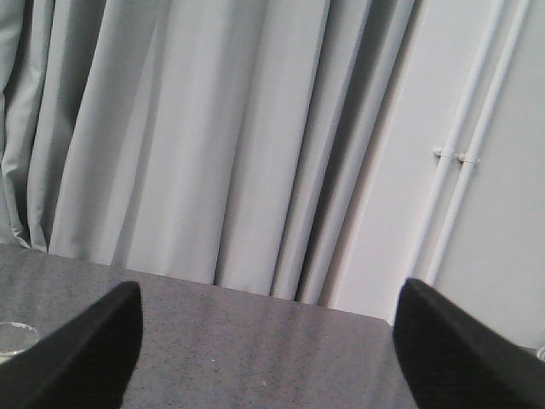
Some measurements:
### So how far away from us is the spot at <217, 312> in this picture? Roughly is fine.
Roughly 68 cm

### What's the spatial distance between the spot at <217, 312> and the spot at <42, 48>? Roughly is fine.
Roughly 51 cm

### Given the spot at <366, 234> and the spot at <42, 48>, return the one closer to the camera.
The spot at <42, 48>

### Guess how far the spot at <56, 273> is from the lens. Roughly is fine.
Roughly 67 cm

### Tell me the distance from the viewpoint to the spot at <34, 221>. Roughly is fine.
Roughly 72 cm

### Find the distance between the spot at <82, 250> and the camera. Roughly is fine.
Roughly 76 cm

